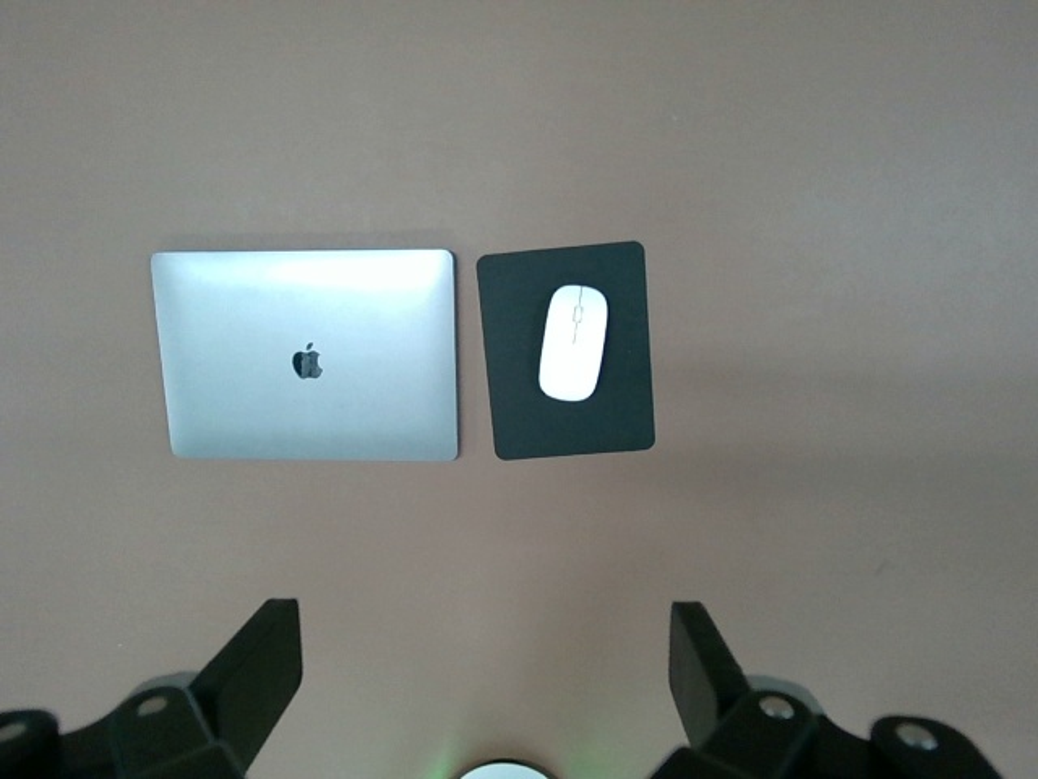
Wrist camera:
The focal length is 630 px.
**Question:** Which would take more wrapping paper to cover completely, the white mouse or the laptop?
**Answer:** The laptop

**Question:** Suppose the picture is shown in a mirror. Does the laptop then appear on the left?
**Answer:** No

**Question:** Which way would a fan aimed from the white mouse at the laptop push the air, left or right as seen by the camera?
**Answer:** Left

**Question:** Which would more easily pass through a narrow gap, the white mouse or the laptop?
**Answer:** The white mouse

